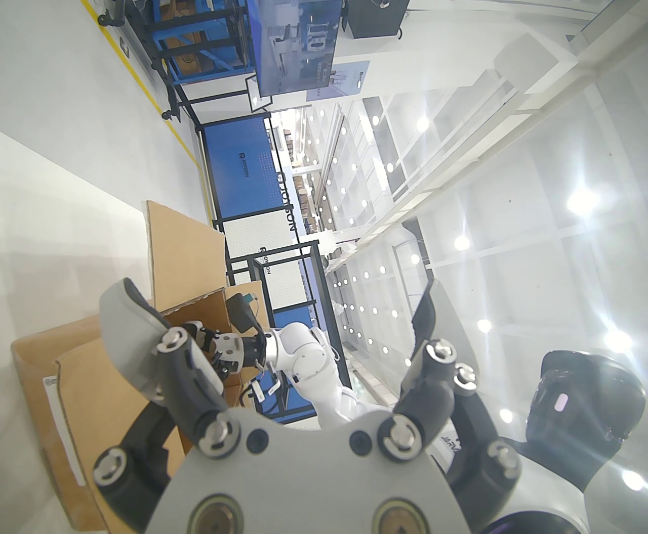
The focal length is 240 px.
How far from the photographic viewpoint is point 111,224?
43.2 cm

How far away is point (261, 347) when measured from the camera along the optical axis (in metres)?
0.435

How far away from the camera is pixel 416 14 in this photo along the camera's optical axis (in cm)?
271.0

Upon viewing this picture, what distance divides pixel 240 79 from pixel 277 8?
1.494 metres

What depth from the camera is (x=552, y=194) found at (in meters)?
3.557

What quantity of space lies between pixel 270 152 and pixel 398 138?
2965 millimetres

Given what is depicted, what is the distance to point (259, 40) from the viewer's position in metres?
1.975

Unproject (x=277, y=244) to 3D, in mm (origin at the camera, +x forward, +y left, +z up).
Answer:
(3351, 443, 373)

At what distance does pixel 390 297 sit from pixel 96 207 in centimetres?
633.0

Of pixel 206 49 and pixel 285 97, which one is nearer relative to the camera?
pixel 206 49

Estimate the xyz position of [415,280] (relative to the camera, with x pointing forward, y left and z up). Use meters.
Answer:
(5.572, -2.452, -0.215)

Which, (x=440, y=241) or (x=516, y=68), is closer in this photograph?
(x=516, y=68)

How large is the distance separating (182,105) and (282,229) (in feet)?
6.120

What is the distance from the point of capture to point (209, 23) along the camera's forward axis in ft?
6.345

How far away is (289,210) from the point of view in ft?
11.185

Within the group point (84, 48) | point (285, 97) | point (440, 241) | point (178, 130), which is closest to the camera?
point (84, 48)

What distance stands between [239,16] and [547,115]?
15.106ft

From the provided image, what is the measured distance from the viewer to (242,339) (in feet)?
1.460

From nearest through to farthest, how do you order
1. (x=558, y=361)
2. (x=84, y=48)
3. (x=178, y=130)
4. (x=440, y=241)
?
(x=558, y=361)
(x=84, y=48)
(x=178, y=130)
(x=440, y=241)

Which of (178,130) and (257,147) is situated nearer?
(178,130)

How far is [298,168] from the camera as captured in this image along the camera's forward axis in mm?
5633

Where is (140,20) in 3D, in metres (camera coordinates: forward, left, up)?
(1.729, 1.358, 2.023)

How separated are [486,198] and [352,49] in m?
3.270
